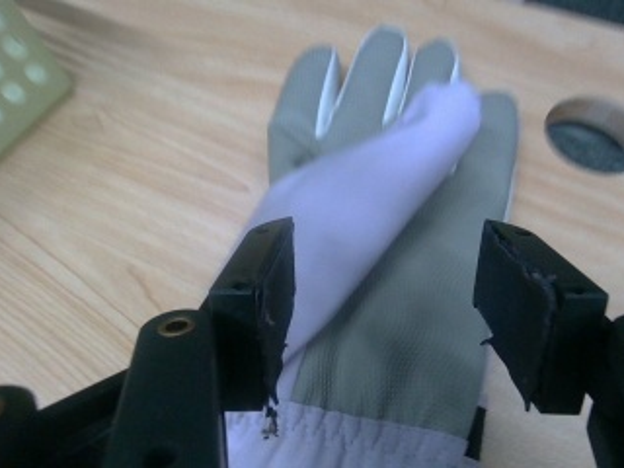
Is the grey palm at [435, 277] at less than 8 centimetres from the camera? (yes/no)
no
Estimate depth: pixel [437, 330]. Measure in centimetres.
about 13.3 centimetres
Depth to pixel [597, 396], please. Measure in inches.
about 2.5 inches
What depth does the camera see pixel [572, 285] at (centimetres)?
about 6.7 centimetres
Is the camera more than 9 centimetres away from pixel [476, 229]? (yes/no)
yes
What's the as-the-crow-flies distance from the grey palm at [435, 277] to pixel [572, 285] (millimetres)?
about 78 millimetres
